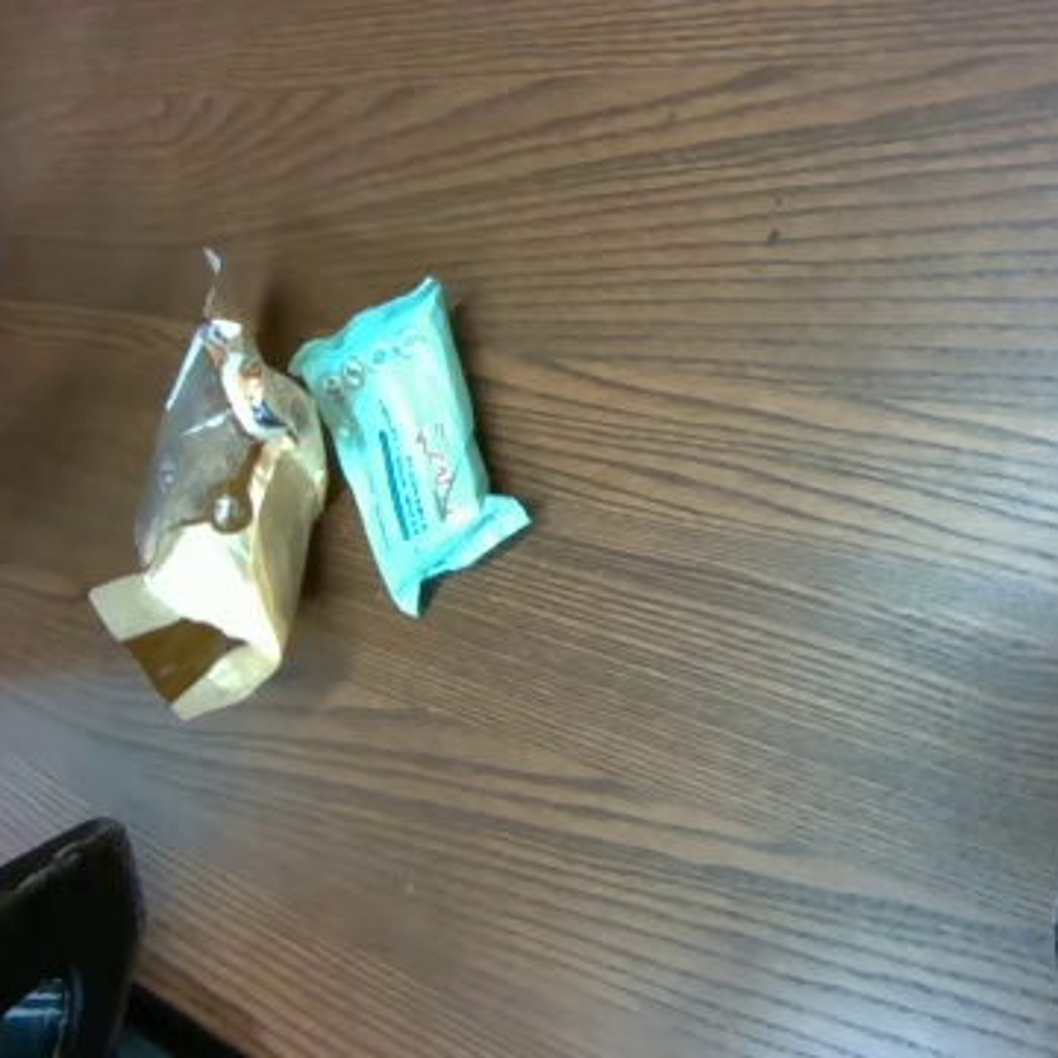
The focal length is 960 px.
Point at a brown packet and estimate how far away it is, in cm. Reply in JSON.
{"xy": [201, 612], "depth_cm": 42.0}
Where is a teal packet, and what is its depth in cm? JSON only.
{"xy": [383, 377], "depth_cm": 40.7}
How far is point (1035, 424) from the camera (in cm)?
31.2
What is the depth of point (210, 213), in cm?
51.6
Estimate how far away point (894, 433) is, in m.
0.334
